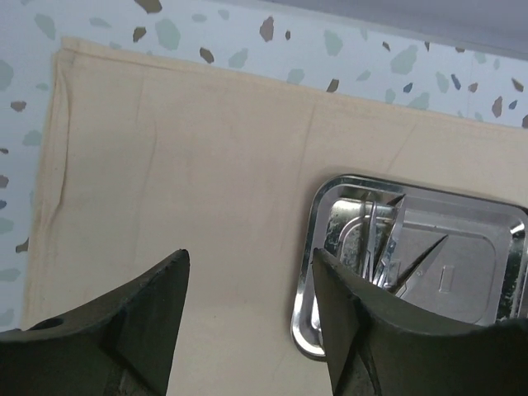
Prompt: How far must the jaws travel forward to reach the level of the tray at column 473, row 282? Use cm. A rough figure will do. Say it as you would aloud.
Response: seven centimetres

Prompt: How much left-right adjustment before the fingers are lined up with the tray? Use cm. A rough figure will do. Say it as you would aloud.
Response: twenty-one centimetres right

